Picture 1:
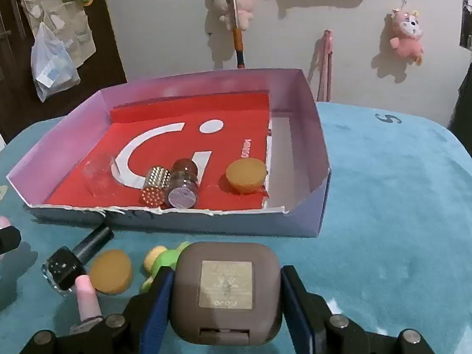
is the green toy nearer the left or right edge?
left
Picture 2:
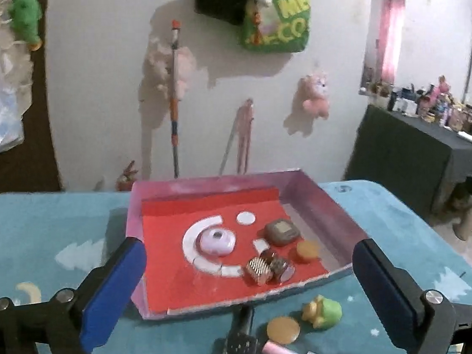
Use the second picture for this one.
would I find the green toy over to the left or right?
right
